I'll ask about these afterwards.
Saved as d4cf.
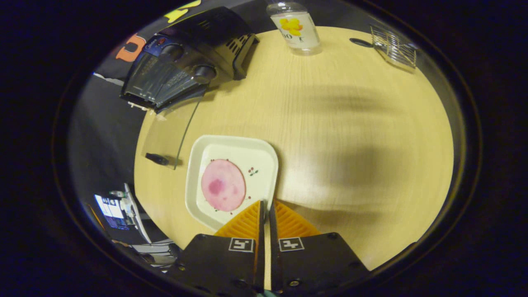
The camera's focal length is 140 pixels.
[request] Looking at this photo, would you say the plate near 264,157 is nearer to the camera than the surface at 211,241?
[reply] no
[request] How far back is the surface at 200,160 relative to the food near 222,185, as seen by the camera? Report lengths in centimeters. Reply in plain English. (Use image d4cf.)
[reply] Around 2.7 cm, I think.
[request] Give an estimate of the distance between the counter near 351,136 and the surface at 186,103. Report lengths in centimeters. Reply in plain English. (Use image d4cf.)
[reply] It comes to 35.5 cm.
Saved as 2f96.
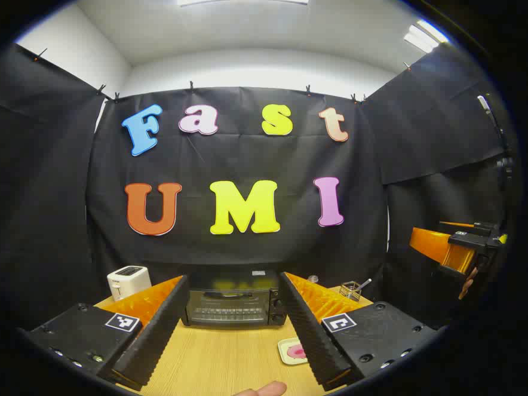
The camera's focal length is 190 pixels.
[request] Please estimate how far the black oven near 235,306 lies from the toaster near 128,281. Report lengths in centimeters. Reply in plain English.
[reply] It's about 42.1 cm.
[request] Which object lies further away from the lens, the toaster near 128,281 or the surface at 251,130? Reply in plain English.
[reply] The surface at 251,130, I'd say.
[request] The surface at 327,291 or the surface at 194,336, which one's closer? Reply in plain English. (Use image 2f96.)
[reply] The surface at 327,291, it seems.
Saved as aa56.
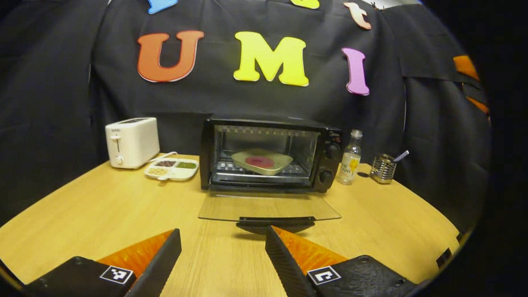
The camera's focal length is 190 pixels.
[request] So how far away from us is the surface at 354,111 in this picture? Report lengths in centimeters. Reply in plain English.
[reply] The surface at 354,111 sits about 82.8 cm away.
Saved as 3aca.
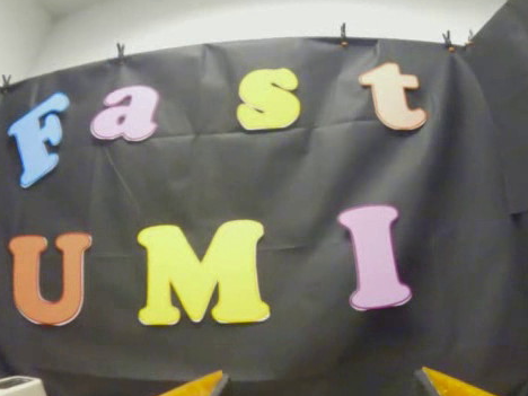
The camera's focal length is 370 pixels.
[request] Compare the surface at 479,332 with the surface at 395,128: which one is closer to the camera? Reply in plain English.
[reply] The nearer one is the surface at 479,332.
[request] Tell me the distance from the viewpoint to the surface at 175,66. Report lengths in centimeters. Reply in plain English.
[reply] I'd say 113.3 cm.
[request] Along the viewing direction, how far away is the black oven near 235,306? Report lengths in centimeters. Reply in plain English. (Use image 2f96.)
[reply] Depth: 49.7 cm.
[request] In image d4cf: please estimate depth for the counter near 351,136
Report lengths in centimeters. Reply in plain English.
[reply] The counter near 351,136 sits about 12.8 cm away.
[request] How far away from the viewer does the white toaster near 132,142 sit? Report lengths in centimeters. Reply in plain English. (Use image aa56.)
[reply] Somewhere near 44.8 cm.
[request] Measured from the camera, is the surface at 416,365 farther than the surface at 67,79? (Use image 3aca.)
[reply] no
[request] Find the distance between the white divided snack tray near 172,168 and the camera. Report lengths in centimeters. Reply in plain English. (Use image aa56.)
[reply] Its depth is about 49.3 cm.
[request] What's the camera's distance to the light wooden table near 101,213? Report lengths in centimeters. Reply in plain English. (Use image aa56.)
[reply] The depth is 24.0 cm.
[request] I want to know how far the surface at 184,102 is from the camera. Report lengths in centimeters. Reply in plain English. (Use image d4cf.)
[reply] Somewhere near 28.3 cm.
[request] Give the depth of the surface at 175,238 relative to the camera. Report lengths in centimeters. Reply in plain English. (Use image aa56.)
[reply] Around 11.6 cm.
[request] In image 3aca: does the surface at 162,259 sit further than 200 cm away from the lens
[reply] no
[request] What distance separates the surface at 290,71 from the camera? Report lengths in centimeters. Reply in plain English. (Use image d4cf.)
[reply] I'd say 18.0 cm.
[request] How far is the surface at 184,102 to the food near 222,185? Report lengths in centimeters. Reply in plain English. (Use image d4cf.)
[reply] approx 27.5 cm
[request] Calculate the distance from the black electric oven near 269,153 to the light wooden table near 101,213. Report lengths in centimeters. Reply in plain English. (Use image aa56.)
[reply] 50.1 cm
